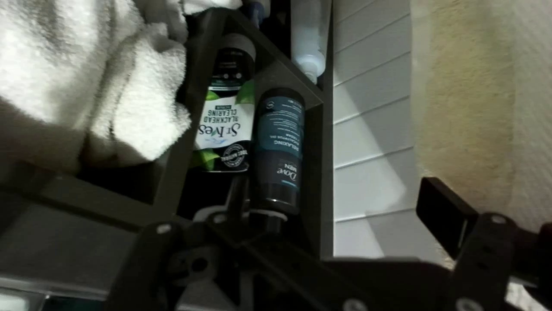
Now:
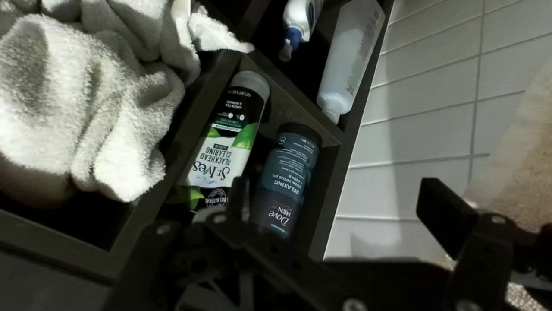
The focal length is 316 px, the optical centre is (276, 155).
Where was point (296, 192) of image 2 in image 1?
[297, 149]
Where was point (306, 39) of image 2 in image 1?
[267, 14]
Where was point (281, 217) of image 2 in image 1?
[289, 173]
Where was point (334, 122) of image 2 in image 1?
[314, 82]
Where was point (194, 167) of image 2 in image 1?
[200, 131]
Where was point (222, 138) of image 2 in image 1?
[222, 98]
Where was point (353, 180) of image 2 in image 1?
[343, 131]
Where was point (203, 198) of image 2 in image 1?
[219, 157]
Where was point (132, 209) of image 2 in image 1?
[161, 166]
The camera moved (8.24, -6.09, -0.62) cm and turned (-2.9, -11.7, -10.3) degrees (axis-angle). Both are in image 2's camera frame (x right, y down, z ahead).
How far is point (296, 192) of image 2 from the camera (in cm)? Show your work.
Match in image 1: (297, 149)
Lens distortion: small
With the camera's turn undone = (297, 149) rotated by (2.9, 11.7, 10.3) degrees = (366, 142)
Disparity in x = 366 − 296 = 70 px
Pixels from centre = 366 − 276 = 90 px
Depth = (focal length × move right − pixels from centre × move ahead) / disparity = (316 × 8.24 − 90 × (-0.62)) / 70 = (2603.84 − (-55.8)) / 70 = 2659.64 / 70 = 38.0 cm
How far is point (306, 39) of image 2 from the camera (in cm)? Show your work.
Match in image 1: (267, 14)
Lens distortion: small
With the camera's turn undone = (267, 14) rotated by (2.9, 11.7, 10.3) degrees = (361, -3)
Disparity in x = 361 − 306 = 55 px
Pixels from centre = 361 − 276 = 85 px
Depth = (focal length × move right − pixels from centre × move ahead) / disparity = (316 × 8.24 − 85 × (-0.62)) / 55 = (2603.84 − (-52.7)) / 55 = 2656.54 / 55 = 48.3 cm
